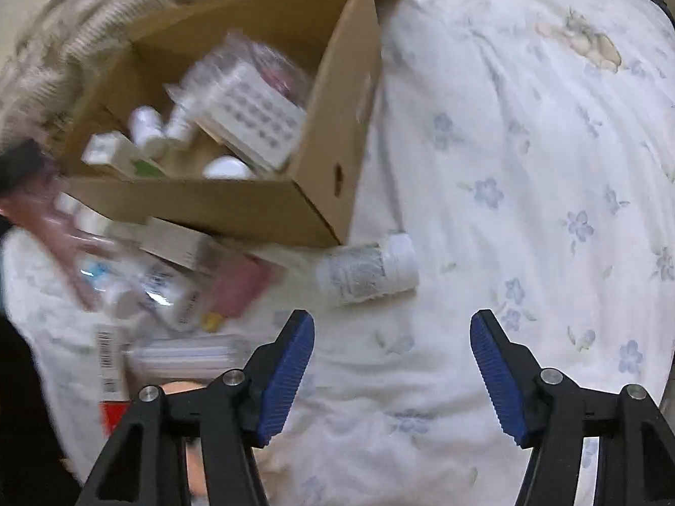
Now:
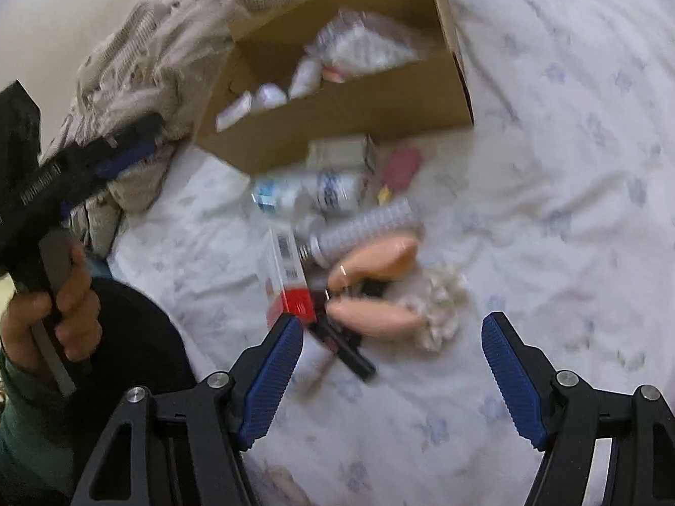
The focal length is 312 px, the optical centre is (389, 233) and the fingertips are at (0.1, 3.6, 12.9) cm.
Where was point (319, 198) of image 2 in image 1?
[145, 299]
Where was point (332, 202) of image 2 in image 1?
[155, 310]
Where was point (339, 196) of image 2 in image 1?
[160, 308]
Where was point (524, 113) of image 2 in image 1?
[421, 246]
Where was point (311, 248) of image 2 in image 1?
[132, 359]
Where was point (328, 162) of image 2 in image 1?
[160, 256]
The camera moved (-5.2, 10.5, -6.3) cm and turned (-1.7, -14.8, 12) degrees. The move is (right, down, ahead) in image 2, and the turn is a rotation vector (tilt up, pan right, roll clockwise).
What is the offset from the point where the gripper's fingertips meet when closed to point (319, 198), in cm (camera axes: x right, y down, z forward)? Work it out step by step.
Match in image 1: (145, 299)
Lens distortion: too large to triangulate
Estimated depth ≈ 27.3 cm
Right of the camera ≈ -6.3 cm
Down from the camera ≈ -3.2 cm
Offset = (right, down, depth) − fingertips = (-6.3, -3.2, 27.3) − (0.1, 3.6, 12.9) = (-6.4, -6.8, 14.4) cm
Would the fingertips close on that exact spot? no
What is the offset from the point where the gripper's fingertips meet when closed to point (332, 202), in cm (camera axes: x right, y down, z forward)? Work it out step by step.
Match in image 1: (155, 310)
Lens distortion: too large to triangulate
Estimated depth ≈ 26.9 cm
Right of the camera ≈ -5.0 cm
Down from the camera ≈ -2.8 cm
Offset = (right, down, depth) − fingertips = (-5.0, -2.8, 26.9) − (0.1, 3.6, 12.9) = (-5.1, -6.4, 14.0) cm
Would the fingertips close on that exact spot? no
